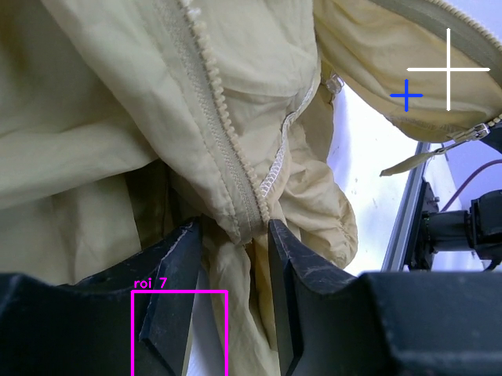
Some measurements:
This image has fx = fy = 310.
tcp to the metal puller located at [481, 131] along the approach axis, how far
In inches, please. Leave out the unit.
3.2
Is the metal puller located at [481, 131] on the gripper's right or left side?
right
